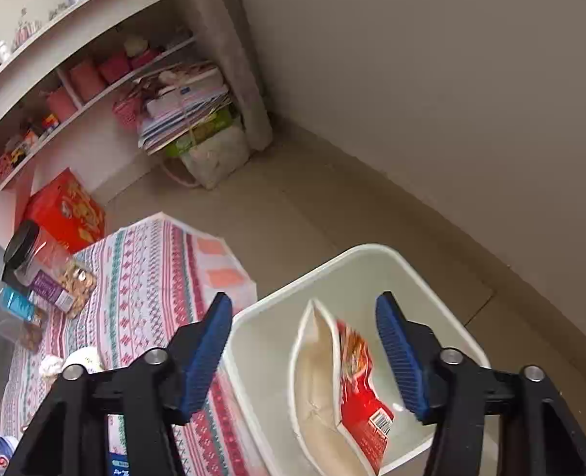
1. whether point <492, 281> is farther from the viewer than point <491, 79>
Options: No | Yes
Yes
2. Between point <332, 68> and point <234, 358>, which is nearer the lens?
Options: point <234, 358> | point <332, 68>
point <234, 358>
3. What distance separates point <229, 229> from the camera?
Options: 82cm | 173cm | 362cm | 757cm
82cm
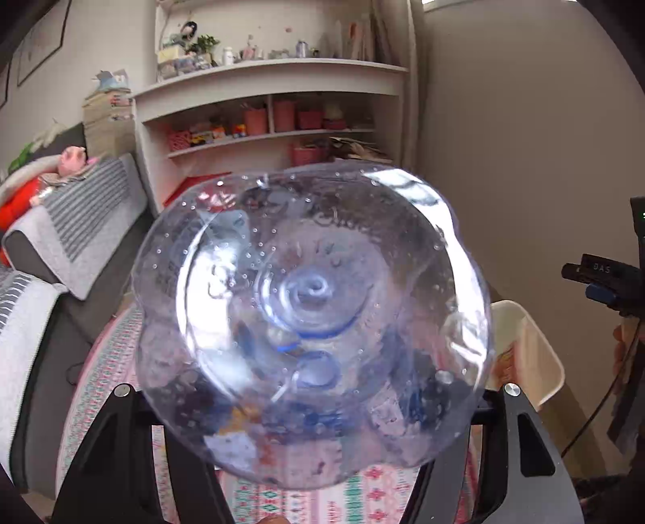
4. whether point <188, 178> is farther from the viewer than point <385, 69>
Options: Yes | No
Yes
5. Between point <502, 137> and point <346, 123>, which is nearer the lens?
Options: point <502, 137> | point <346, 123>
point <502, 137>
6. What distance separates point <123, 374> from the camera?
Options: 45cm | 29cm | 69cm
29cm
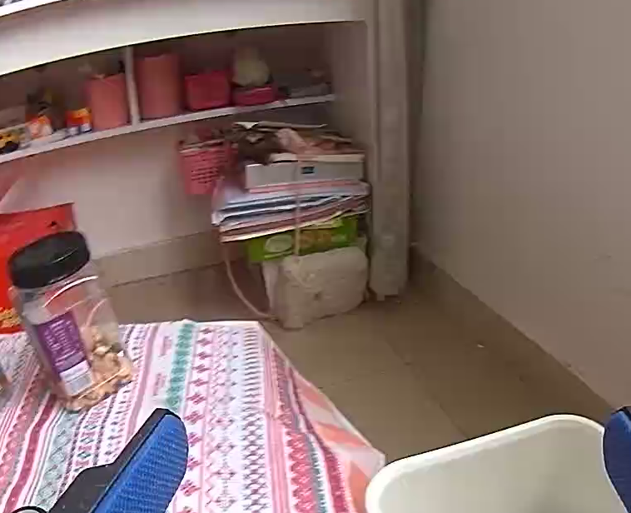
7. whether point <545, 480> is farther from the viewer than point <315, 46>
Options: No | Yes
No
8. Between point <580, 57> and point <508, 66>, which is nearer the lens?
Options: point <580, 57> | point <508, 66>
point <580, 57>
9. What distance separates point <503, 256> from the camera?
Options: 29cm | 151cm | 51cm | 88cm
88cm
